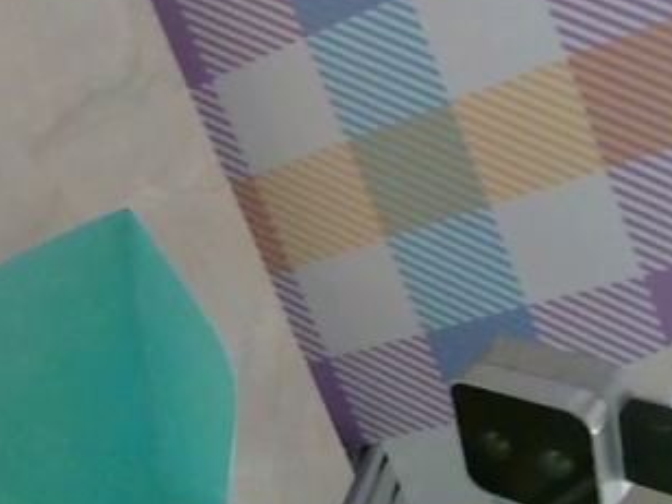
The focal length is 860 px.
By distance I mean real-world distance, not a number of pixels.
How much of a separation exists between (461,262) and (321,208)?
0.404 ft

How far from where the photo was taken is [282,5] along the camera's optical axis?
0.685 meters

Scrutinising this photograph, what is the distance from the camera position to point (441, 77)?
674 mm

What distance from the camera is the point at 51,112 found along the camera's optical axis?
47.3 cm

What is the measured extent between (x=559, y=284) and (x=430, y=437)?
18.1 cm

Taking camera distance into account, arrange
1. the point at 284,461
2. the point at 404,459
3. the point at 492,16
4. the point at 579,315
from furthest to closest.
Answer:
the point at 404,459, the point at 579,315, the point at 492,16, the point at 284,461

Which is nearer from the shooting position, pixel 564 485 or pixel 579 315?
pixel 564 485

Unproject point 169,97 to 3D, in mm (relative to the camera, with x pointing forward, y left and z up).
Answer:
(608, 121, 112)

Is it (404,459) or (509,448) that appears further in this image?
(404,459)

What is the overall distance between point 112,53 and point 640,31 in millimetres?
370

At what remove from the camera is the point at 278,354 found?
648mm

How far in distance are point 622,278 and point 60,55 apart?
1.478 ft

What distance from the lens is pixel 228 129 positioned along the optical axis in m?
0.729

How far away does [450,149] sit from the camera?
2.264 ft

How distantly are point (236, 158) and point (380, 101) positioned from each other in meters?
0.134

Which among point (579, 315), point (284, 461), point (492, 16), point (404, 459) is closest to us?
point (284, 461)

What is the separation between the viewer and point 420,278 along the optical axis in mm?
730

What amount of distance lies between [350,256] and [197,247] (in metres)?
0.188

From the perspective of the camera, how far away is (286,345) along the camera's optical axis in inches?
26.14

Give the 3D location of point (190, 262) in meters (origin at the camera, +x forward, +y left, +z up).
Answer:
(0.567, 0.097, -0.007)

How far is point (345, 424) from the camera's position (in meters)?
0.793

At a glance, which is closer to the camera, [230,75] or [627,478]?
[627,478]

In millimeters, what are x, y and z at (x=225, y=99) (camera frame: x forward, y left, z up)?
(720, 94, 129)
